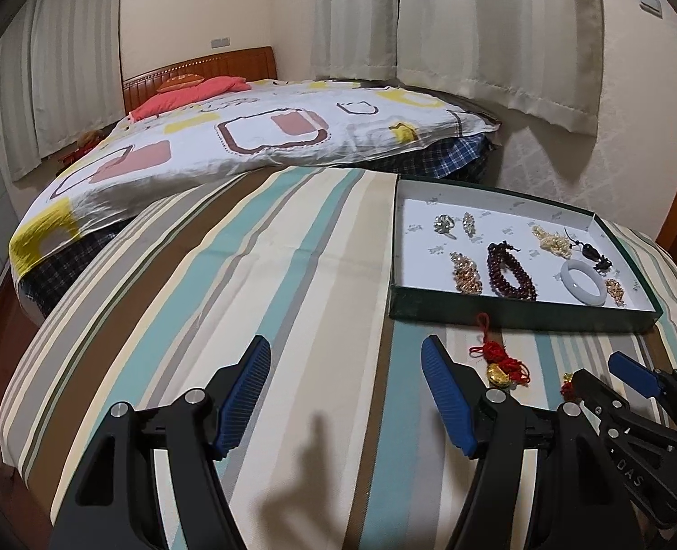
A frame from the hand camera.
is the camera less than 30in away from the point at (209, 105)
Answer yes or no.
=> no
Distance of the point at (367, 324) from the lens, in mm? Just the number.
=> 211
